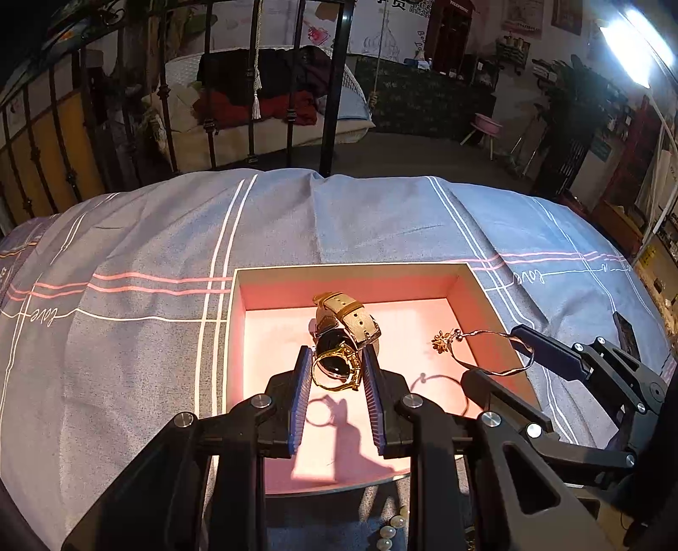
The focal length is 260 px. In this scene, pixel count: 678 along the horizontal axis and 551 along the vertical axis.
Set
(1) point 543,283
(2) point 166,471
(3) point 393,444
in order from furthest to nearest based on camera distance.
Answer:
(1) point 543,283 > (3) point 393,444 > (2) point 166,471

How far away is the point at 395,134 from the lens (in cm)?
212.1

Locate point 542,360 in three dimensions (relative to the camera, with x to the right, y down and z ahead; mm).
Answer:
(124, 46, 118)

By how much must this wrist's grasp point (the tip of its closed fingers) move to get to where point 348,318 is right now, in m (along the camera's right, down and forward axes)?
(0.006, -0.015, 0.022)

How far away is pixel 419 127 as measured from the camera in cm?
212.7

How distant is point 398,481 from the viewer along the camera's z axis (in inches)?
5.24

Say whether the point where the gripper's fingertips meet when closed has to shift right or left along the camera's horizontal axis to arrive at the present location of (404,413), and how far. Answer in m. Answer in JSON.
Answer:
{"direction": "right", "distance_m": 0.021}

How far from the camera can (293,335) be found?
202mm

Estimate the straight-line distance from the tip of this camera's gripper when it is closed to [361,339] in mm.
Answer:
23

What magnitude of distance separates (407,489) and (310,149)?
4.499 feet

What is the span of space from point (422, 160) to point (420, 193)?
1735mm

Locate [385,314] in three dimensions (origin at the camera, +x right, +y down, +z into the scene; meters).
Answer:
(0.041, 0.026, 0.226)

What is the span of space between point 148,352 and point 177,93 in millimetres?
1416

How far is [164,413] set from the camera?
13.6cm

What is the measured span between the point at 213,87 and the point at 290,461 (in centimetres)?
143.5

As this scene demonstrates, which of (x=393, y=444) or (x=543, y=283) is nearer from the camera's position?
(x=393, y=444)

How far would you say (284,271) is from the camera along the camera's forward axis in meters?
0.185

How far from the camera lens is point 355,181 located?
14.67 inches

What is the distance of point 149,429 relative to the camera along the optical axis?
12.4cm

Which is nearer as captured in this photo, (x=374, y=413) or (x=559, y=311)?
(x=374, y=413)

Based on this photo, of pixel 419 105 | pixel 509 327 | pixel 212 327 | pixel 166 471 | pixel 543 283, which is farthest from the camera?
pixel 419 105

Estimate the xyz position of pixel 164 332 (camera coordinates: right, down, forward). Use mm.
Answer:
(-145, 38, 178)

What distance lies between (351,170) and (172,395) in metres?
1.565

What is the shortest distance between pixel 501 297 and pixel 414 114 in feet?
8.019

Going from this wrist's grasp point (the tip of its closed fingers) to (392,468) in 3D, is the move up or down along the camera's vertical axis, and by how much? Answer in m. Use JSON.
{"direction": "down", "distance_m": 0.089}

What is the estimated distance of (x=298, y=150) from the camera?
117.2cm
